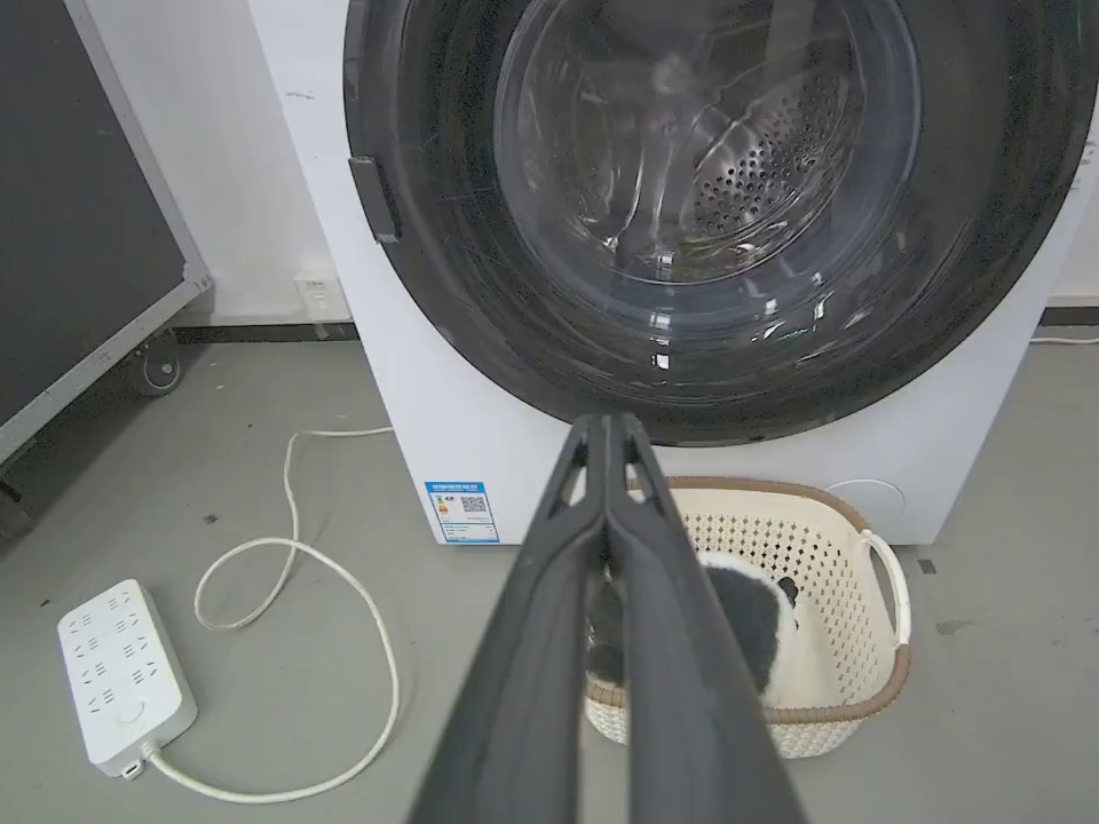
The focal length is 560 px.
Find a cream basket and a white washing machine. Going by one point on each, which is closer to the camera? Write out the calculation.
Cream basket: pixel (781, 524), depth ≈ 59.5 cm
White washing machine: pixel (700, 213), depth ≈ 46.5 cm
Compare the depths: 46.5 < 59.5
Answer: white washing machine
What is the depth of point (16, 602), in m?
0.692
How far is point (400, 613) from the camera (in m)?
0.650
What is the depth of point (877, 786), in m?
0.488
